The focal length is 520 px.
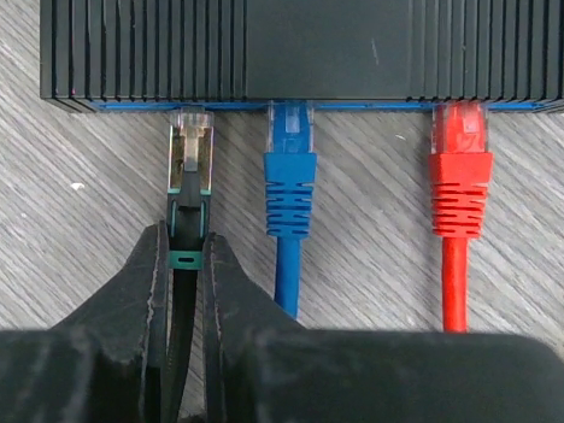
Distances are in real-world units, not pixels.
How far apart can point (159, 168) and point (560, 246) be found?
117mm

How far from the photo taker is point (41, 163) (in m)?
0.145

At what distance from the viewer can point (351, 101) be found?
0.434 ft

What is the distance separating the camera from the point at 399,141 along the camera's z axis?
0.155m

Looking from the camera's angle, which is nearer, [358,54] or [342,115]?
[358,54]

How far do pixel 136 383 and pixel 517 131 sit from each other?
143 mm

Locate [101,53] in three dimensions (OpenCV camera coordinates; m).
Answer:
(-0.044, -0.038, 0.120)

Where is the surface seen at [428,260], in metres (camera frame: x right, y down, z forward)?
(0.041, 0.014, 0.159)

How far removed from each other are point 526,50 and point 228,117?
0.077m

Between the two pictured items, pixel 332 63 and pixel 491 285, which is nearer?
pixel 332 63

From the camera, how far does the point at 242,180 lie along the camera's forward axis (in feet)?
0.498

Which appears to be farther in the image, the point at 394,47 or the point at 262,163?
the point at 262,163

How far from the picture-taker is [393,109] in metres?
0.148

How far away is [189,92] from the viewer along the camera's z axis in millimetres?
124

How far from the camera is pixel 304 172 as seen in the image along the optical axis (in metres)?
0.138

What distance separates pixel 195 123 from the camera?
0.132 m

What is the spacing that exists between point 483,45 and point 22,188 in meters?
0.130

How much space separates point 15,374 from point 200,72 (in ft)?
0.336

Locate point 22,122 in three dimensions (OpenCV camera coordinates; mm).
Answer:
(-77, -26, 144)

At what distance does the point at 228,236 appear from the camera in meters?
0.153

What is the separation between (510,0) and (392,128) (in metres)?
0.042
